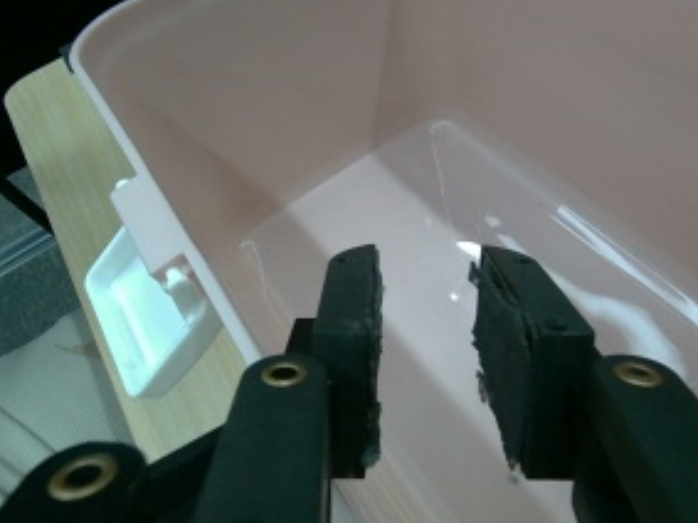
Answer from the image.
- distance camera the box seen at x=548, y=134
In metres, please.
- 0.238 m
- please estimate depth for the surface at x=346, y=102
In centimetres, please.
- 27.1 cm
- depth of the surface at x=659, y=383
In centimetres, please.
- 6.5 cm
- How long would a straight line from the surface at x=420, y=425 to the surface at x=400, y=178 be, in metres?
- 0.133 m
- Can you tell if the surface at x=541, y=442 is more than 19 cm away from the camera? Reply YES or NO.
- NO
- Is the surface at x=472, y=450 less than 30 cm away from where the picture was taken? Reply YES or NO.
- YES
